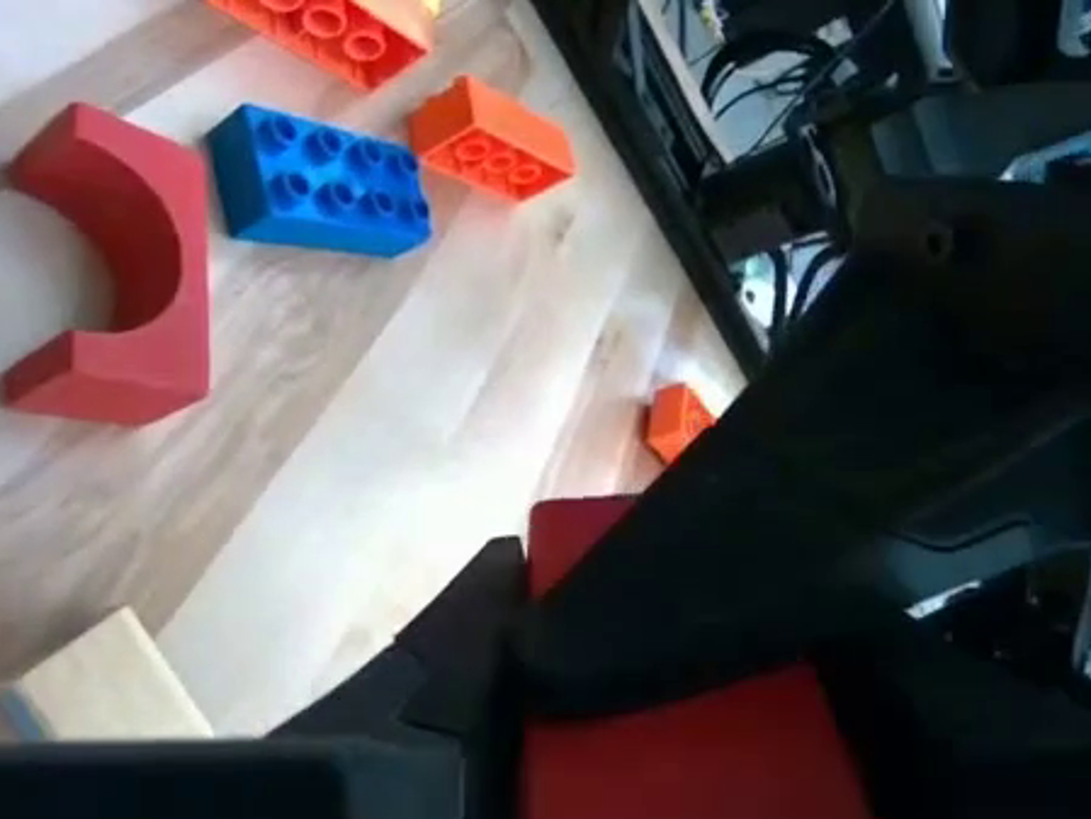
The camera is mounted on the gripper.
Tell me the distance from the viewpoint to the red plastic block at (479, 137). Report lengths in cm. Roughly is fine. It's about 30 cm away.
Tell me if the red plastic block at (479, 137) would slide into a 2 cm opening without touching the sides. No
